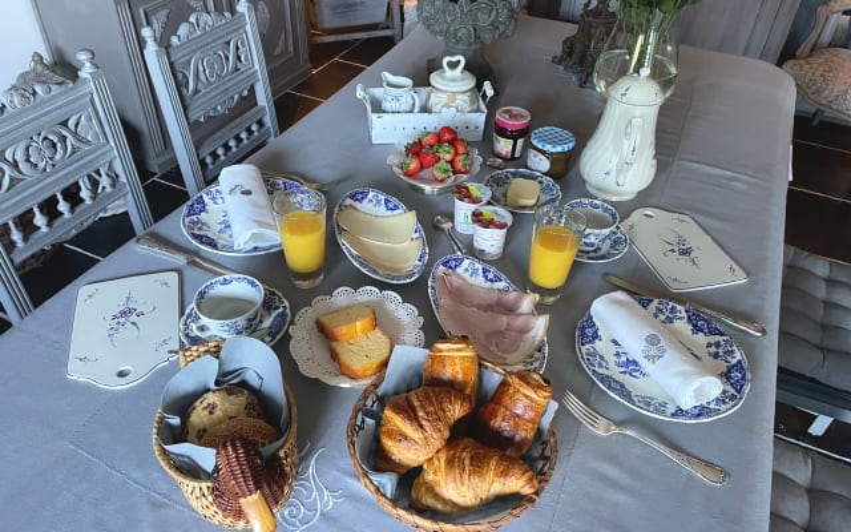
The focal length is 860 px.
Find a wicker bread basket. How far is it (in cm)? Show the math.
Position in the image: (206, 487)
Edges: (180, 353), (250, 527)
Size in the image = √((250 − 180)² + (527 − 353)²) = 188 px
Physical size ≈ 20.7 cm
Distance = focal length × physical size ÷ size in the image = 860 × 20.7 ÷ 188 = 94.7 cm
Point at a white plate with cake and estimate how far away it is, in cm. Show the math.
Position in the image: (353, 334)
Edges: (290, 353), (419, 314)
Size in the image = √((419 − 290)² + (353 − 314)²) = 135 px
Physical size ≈ 18.4 cm
Distance = focal length × physical size ÷ size in the image = 860 × 18.4 ÷ 135 = 117.2 cm
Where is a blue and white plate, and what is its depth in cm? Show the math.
Position in the image: (644, 386)
Edges: (576, 350), (749, 375)
Size in the image = √((749 − 576)² + (375 − 350)²) = 175 px
Physical size ≈ 24.5 cm
Distance = focal length × physical size ÷ size in the image = 860 × 24.5 ÷ 175 = 120.4 cm
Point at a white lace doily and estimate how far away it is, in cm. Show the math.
Position in the image: (342, 297)
Edges: (290, 351), (415, 307)
Size in the image = √((415 − 290)² + (351 − 307)²) = 133 px
Physical size ≈ 18.7 cm
Distance = focal length × physical size ÷ size in the image = 860 × 18.7 ÷ 133 = 120.9 cm
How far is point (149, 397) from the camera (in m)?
1.12
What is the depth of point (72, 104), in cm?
137.9
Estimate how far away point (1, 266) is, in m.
1.28
